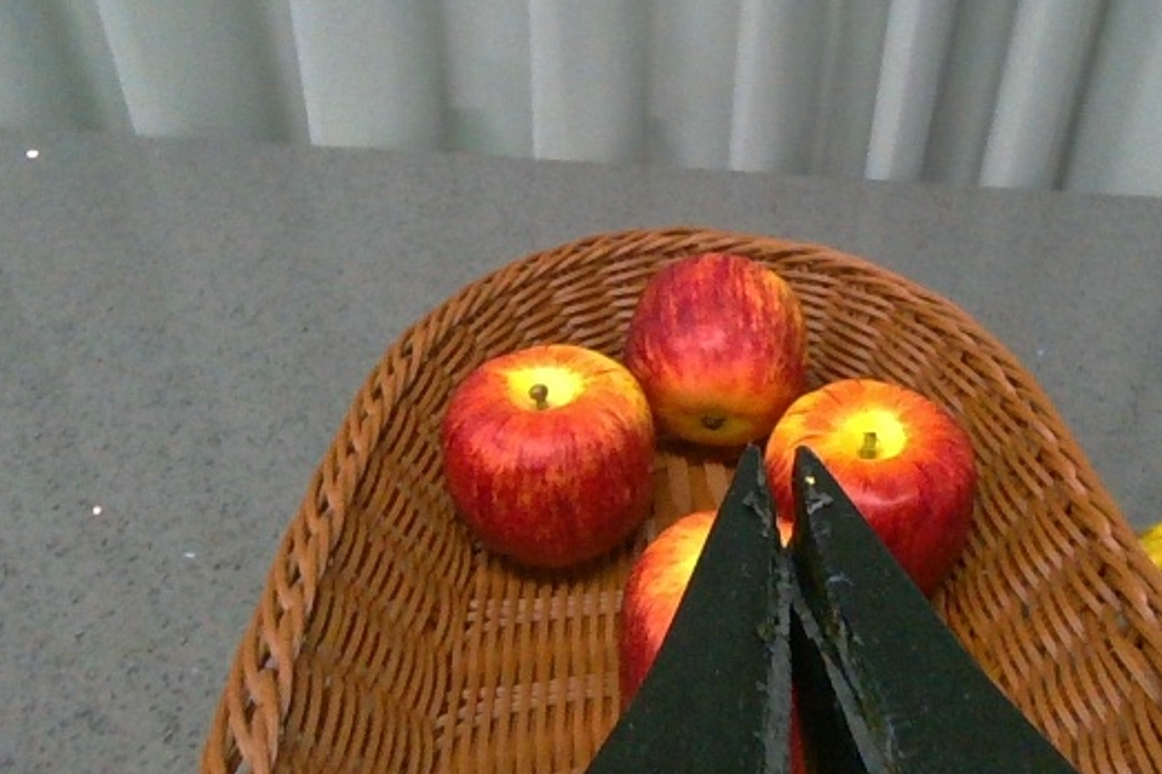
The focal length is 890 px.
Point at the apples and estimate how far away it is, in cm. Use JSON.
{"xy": [551, 449], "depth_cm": 26.9}
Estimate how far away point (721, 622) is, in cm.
7.0
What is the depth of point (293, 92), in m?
0.67
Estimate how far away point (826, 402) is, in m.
0.29
